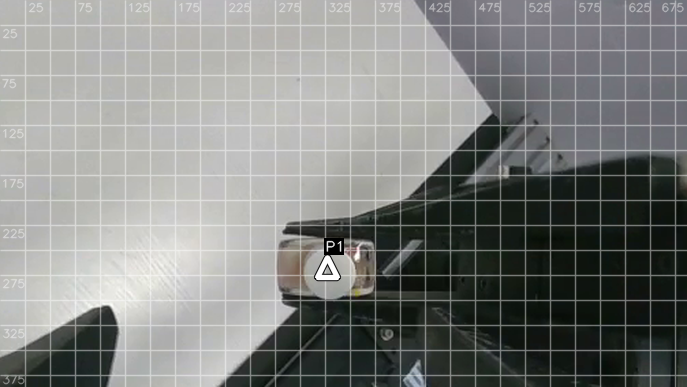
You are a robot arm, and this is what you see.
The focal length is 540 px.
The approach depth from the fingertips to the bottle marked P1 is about 3.7 cm.
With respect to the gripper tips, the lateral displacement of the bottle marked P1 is 2.2 cm right.
